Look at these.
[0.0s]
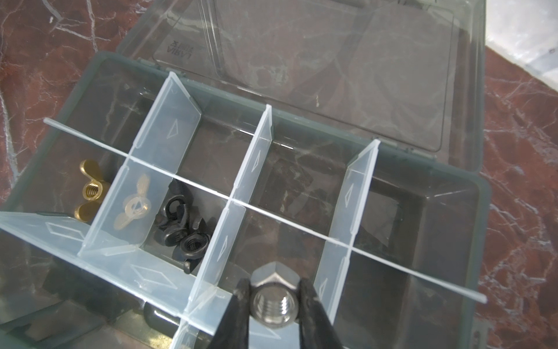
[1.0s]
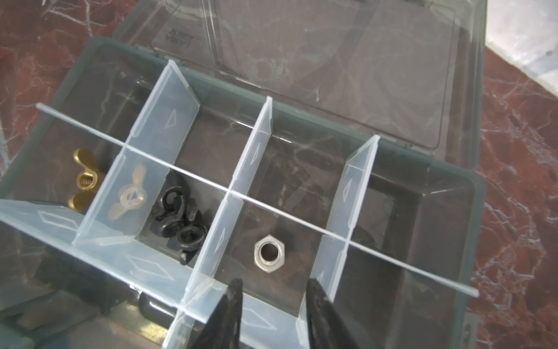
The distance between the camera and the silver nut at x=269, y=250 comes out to 16.1 cm.
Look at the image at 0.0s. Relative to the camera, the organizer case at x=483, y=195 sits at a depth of 12.2 cm.
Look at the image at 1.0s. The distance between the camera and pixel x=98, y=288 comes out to 16.2 cm.
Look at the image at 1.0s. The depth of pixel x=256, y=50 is 20.2 cm.
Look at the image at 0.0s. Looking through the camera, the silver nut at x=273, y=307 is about 7.3 cm away.
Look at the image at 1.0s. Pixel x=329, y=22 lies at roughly 20.6 cm from the camera.
